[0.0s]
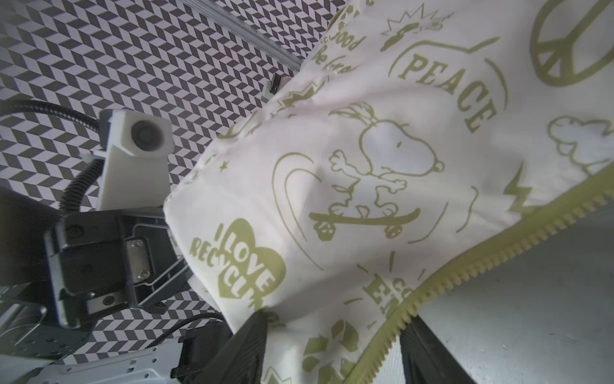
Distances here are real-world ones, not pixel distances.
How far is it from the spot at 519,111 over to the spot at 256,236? 4.6 inches
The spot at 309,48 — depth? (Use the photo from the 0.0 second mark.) 27.6 inches
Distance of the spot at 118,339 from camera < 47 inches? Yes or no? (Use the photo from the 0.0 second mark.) yes
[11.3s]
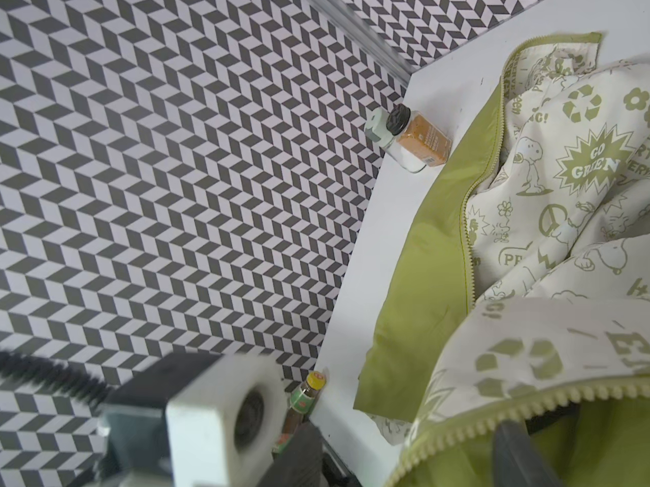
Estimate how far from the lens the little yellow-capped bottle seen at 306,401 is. 24.7 inches
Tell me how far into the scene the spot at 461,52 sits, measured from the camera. 22.1 inches
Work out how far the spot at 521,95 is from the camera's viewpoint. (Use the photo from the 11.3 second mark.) 15.4 inches
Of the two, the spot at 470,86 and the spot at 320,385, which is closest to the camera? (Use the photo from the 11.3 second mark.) the spot at 470,86
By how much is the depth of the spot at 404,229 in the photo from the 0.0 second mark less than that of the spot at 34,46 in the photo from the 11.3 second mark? 18.2 inches
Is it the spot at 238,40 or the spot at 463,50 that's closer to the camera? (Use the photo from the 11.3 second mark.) the spot at 463,50
